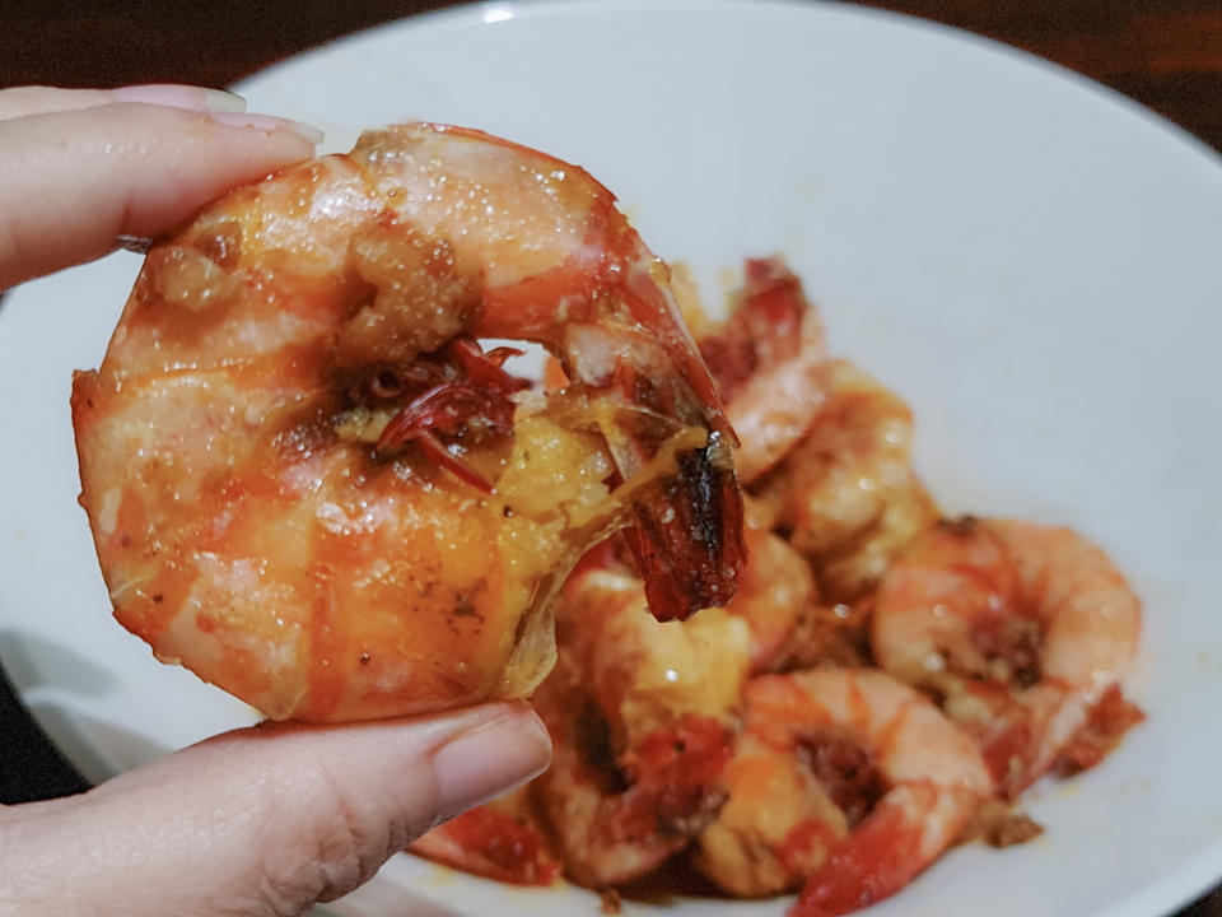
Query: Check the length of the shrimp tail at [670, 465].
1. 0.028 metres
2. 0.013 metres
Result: 1.
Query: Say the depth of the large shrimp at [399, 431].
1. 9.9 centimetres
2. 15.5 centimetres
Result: 2.
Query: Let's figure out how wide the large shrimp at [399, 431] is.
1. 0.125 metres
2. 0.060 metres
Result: 2.
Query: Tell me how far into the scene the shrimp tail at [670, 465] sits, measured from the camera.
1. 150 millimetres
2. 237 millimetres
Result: 1.
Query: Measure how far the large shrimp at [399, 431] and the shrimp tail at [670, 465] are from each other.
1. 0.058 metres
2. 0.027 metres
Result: 2.
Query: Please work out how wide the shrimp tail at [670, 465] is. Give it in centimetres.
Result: 1.1 centimetres
